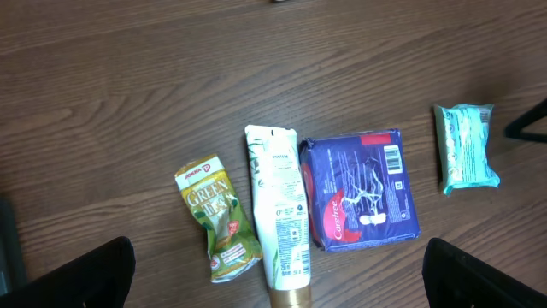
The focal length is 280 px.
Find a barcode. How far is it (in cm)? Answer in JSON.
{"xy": [394, 162], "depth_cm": 31.9}
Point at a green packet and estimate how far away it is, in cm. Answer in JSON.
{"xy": [234, 251], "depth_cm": 28.1}
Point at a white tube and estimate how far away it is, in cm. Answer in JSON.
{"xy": [279, 204], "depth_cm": 31.7}
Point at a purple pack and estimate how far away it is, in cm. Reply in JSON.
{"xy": [363, 216], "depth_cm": 30.7}
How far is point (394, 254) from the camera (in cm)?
36.3
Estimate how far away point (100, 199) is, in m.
0.329
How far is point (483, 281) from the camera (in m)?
0.065
